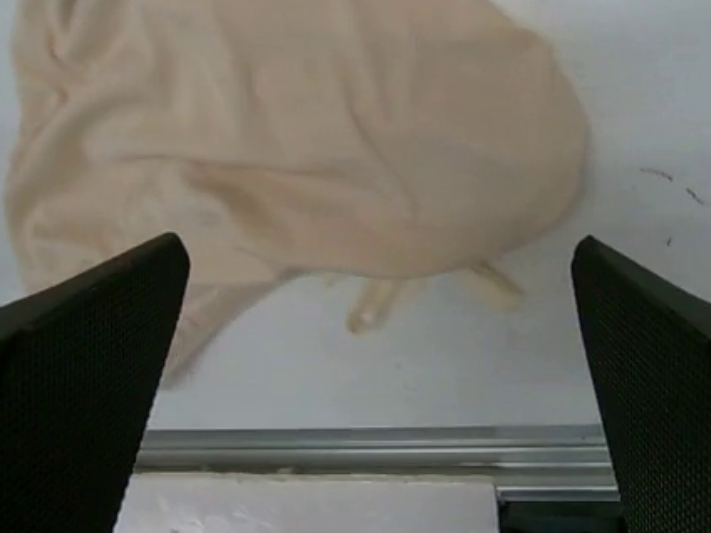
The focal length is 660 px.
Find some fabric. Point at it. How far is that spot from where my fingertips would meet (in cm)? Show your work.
Where the fingertips would meet: at (376, 249), depth ≈ 14.9 cm
Fabric: at (257, 72), depth ≈ 33.7 cm
Ahead = object depth − fingertip depth = 33.7 − 14.9 = 18.8 cm
Right of the fingertips ≈ -6.9 cm
Down from the fingertips ≈ -7.0 cm
Straight-line distance = √(ahead² + right² + down²) = √(18.8² + (-6.9)² + (-7.0)²) = 21.2 cm
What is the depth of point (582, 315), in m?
0.144
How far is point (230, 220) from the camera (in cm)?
35.8
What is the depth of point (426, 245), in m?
0.347
